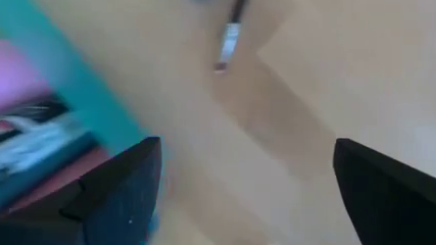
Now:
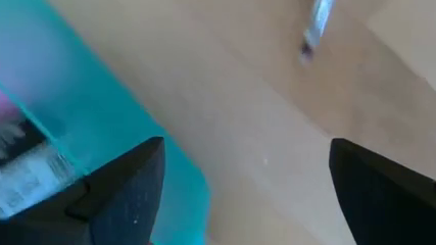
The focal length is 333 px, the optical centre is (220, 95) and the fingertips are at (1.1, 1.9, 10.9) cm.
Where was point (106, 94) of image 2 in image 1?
[96, 89]
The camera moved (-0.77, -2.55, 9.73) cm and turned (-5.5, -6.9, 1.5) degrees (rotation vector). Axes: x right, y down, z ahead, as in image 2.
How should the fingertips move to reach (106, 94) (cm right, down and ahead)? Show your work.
Same point in image 1: (96, 89)
Lens distortion: small
Corrected for the turn = (96, 89) rotated by (5.5, 6.9, -1.5) degrees = (139, 60)
Parallax in y = 60 − 94 = -34 px
Pixels from centre = 60 − 95 = -35 px
Depth = (focal length × move down − pixels from centre × move ahead) ÷ parallax = (333 × (-2.55) − (-35) × 9.73) ÷ (-34) = (-849.15 − (-340.55)) ÷ (-34) = -508.6 ÷ (-34) = 15.0 cm
Right of the camera = (x − centre x) × depth ÷ focal length = (106 − 220) × 15.0 ÷ 333 = -5.1 cm
Down from the camera = (y − centre y) × depth ÷ focal length = (94 − 95) × 15.0 ÷ 333 = 0.0 cm
Offset = (right, down, depth) − fingertips = (-5.1, 0.0, 15.0) − (1.1, 1.9, 10.9) = (-6.2, -1.9, 4.1) cm
Would the fingertips close on that exact spot? no
